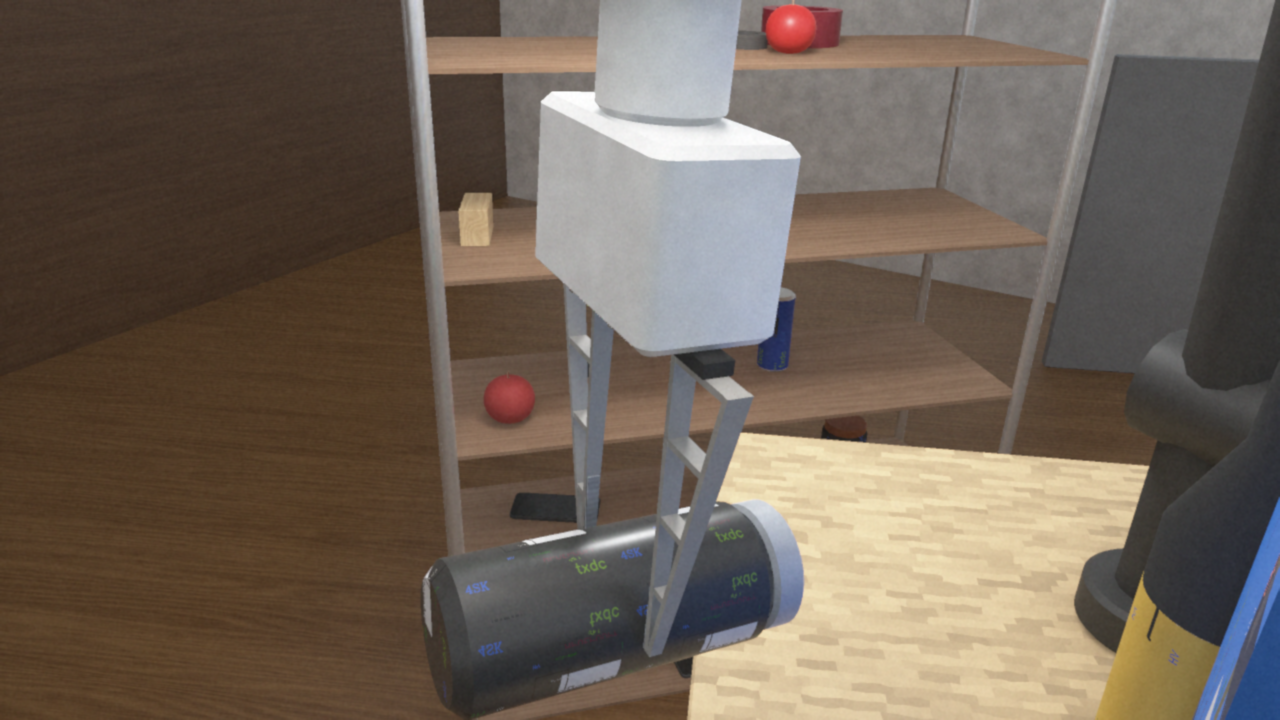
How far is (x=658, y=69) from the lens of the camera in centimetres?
26.5

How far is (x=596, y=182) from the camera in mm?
281

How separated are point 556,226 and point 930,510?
0.560m

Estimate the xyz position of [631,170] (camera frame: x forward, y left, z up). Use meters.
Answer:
(0.258, 0.002, 0.054)

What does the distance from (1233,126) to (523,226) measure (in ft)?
6.841

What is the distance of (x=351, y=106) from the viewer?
133.78 inches

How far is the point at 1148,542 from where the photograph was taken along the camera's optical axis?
0.602 metres

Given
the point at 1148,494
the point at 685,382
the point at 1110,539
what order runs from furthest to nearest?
the point at 1110,539 → the point at 1148,494 → the point at 685,382

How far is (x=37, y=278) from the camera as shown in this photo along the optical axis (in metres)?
2.572

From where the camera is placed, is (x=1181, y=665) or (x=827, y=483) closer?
(x=1181, y=665)

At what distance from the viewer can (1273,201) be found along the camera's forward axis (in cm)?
48.6

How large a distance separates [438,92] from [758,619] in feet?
12.234

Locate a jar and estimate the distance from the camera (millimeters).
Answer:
(597, 606), 335 millimeters

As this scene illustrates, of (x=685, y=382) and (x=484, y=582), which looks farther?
(x=484, y=582)

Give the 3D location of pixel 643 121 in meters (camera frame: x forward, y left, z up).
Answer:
(0.274, -0.001, 0.072)

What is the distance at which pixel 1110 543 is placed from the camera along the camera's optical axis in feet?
2.410

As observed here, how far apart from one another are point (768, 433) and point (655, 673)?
90.6cm

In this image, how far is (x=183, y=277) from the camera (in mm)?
2966
